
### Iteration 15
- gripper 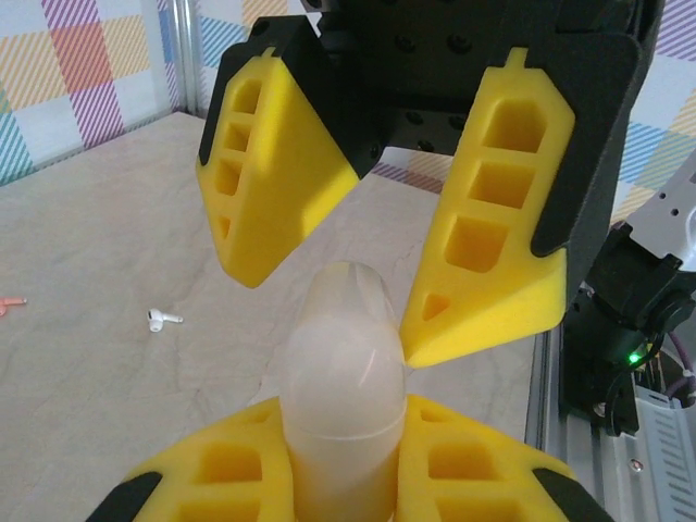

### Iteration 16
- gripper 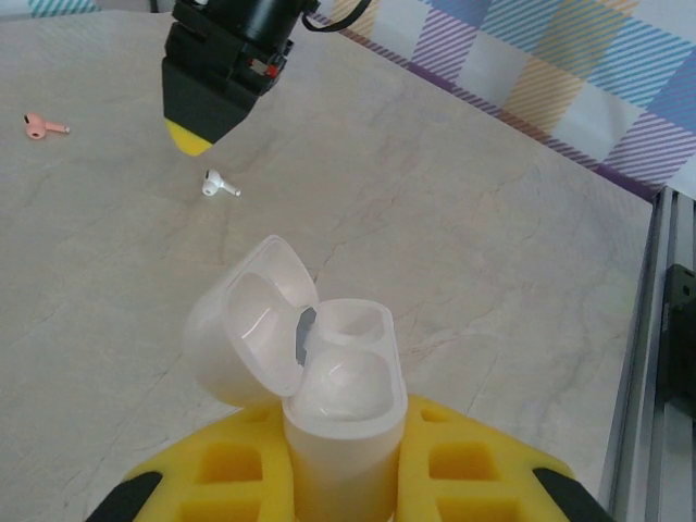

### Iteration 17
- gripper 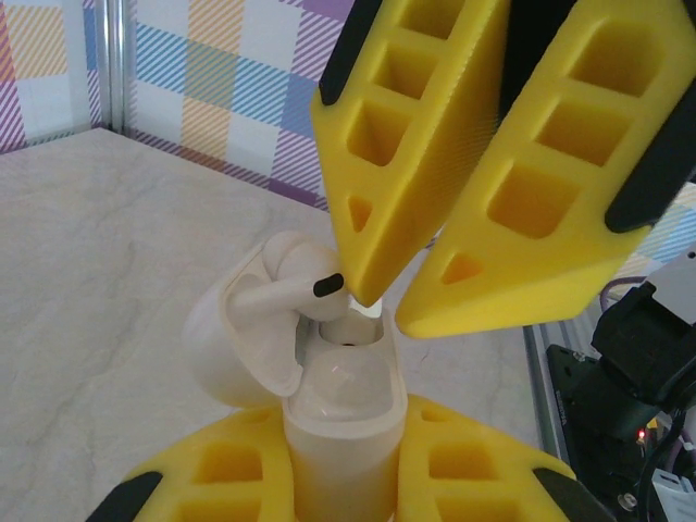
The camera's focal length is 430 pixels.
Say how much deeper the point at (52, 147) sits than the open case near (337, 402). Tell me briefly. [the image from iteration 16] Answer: 28.5 cm.
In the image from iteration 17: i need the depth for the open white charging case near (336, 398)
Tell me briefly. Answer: 6.8 cm, roughly.
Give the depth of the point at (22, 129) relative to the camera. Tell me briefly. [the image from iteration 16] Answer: Approximately 35.9 cm.
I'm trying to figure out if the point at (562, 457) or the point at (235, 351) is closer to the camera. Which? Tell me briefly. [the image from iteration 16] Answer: The point at (235, 351) is the nearer one.
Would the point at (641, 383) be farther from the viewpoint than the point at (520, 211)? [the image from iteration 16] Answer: nope
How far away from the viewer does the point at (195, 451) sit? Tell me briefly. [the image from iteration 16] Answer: I'd say 6.6 cm.
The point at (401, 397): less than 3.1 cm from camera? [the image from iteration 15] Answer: nope
